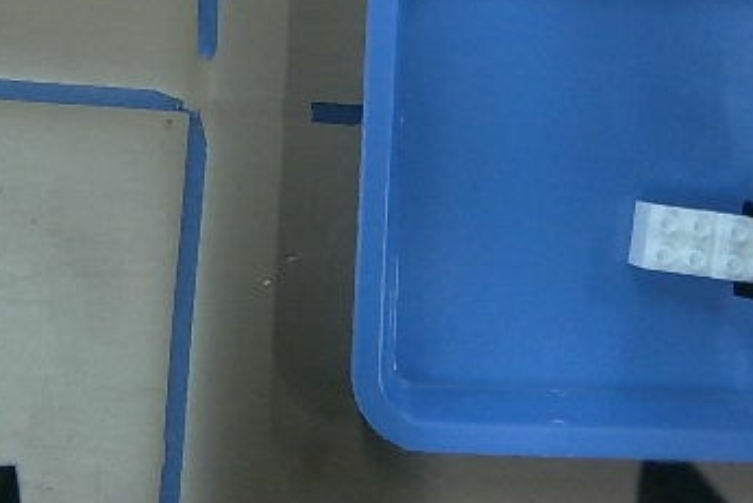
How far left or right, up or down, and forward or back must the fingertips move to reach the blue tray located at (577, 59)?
It needs 0.150 meters right, 0.044 meters up and 0.367 meters forward.
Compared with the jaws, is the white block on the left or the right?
Right for the white block.
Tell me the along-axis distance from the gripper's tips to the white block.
0.338 meters forward.
